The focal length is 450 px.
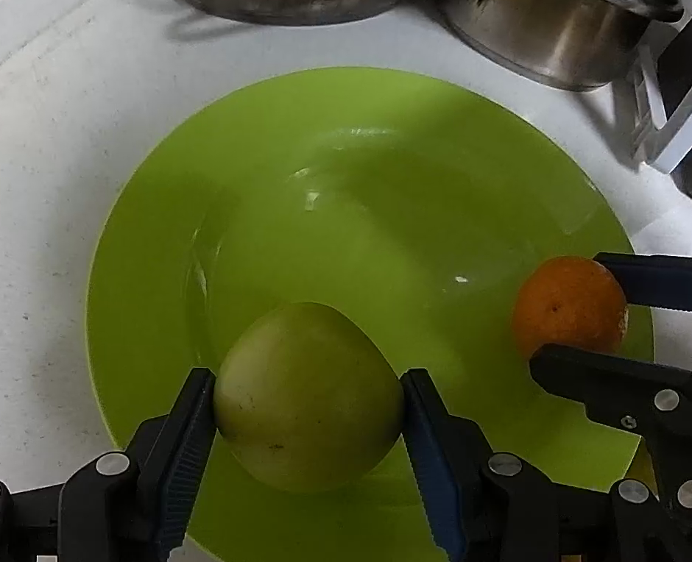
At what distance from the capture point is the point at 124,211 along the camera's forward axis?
0.152m

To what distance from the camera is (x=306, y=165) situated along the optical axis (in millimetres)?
191

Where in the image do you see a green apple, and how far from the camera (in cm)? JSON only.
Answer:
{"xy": [305, 397], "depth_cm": 9.6}

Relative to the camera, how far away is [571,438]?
14.4 centimetres

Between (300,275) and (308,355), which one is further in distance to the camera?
(300,275)

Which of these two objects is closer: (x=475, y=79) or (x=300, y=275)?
(x=300, y=275)

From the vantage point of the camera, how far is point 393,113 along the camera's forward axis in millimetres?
202

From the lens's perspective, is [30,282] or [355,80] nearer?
[30,282]

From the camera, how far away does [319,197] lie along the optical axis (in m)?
0.185

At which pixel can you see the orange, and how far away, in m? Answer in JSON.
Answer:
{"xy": [567, 309], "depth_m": 0.133}

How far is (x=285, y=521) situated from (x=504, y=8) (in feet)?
0.916

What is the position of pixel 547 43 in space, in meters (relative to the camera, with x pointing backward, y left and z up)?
(-0.230, -0.126, 0.142)

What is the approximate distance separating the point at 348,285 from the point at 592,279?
0.088 meters

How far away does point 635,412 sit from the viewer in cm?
9.6

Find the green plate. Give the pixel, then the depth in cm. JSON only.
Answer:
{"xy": [386, 176], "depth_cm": 19.4}

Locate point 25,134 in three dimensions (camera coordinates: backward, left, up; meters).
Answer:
(-0.189, 0.170, 0.078)

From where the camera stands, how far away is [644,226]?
214 mm

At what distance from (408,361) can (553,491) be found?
0.092m

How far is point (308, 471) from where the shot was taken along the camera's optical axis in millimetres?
97

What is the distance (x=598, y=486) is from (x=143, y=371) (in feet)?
0.527
